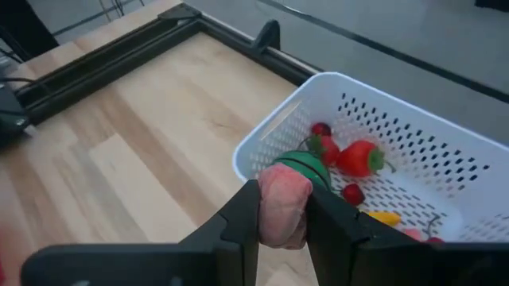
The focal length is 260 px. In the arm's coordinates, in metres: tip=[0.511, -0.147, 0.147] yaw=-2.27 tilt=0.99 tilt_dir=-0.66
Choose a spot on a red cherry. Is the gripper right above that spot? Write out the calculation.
Red cherry: at (352, 194)
Spot straight below the gripper: (281, 188)
Error right in the picture ≈ 0.076 m
Error up in the picture ≈ 0.061 m (as if seen from straight overhead; perspective puts the point's pixel below the landing spot)
Picture right, in the arm's axes = (cos(yaw), sin(yaw)) = (cos(-2.27), sin(-2.27)) = (-0.644, -0.765)
Picture up, in the arm's axes = (-sin(yaw), cos(yaw)) = (0.765, -0.644)
Move = error right × picture right + error up × picture up = 0.076 × (-0.644, -0.765) + 0.061 × (0.765, -0.644) = (-0.002, -0.097) m
Target = tip + move = (0.511, -0.147) + (-0.002, -0.097) = (0.509, -0.244) m
Length of the move = √((-0.002)² + (-0.097)²) = 0.097 m
Lined up (within 0.02 m)? 0.097 ≥ 0.02, so no
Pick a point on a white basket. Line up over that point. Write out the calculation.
White basket: at (448, 183)
Spot straight below the gripper: (281, 188)
Error right in the picture ≈ 0.167 m
Error up in the picture ≈ 0.067 m
Picture right, in the arm's axes = (cos(yaw), sin(yaw)) = (cos(-2.27), sin(-2.27)) = (-0.644, -0.765)
Picture up, in the arm's axes = (-sin(yaw), cos(yaw)) = (0.765, -0.644)
Move = error right × picture right + error up × picture up = 0.167 × (-0.644, -0.765) + 0.067 × (0.765, -0.644) = (-0.056, -0.171) m
Target = tip + move = (0.511, -0.147) + (-0.056, -0.171) = (0.455, -0.318) m
Length of the move = √((-0.056)² + (-0.171)²) = 0.180 m
Lined up to begin with (within 0.02 m)? 0.180 ≥ 0.02, so no
